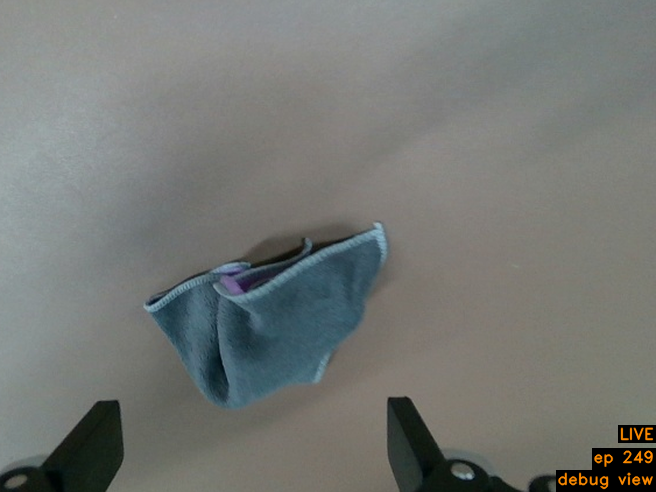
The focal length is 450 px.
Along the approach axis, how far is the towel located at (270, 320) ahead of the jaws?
4.7 inches
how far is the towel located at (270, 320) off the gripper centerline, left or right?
right: 0.1 inches
